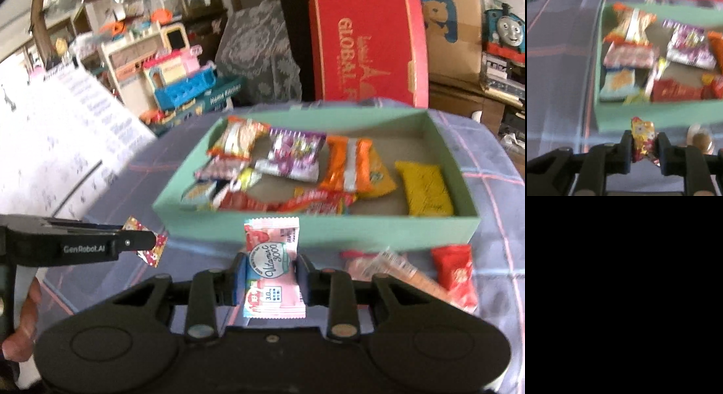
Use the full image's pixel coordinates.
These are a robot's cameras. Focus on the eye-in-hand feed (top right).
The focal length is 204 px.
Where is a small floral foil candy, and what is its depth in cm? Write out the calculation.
Pixel: (643, 142)
Endpoints: (642, 120), (645, 157)
Apparent size = sqrt((645 - 642)^2 + (157 - 120)^2) = 37 px
Physical size: about 2.5 cm
Depth = focal length * physical size / apparent size = 204 * 2.5 / 37 = 13.8 cm
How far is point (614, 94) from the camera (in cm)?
27.0
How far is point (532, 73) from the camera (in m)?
0.308
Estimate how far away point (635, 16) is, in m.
0.330
